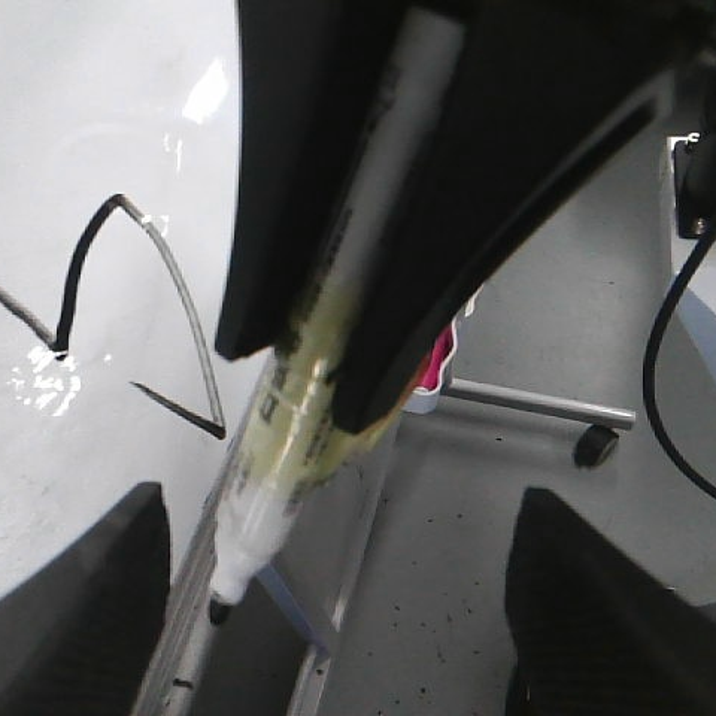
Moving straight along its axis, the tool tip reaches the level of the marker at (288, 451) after 18 millimetres.
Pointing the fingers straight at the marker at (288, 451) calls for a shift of 9 millimetres to the left and 5 millimetres up.
